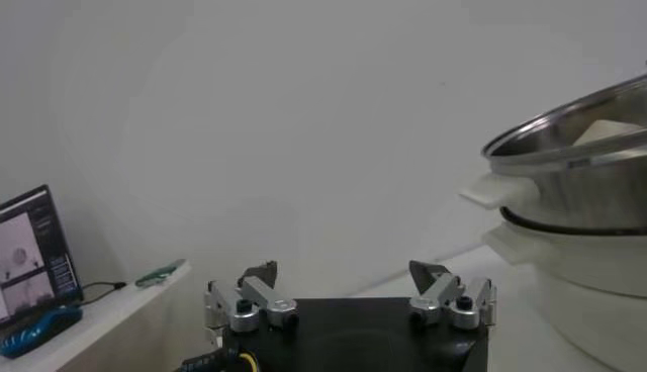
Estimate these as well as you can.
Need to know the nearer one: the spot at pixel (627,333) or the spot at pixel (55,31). The spot at pixel (627,333) is closer to the camera.
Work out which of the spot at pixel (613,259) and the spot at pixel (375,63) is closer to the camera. The spot at pixel (613,259) sits closer.
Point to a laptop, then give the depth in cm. (28,243), 67.6 centimeters
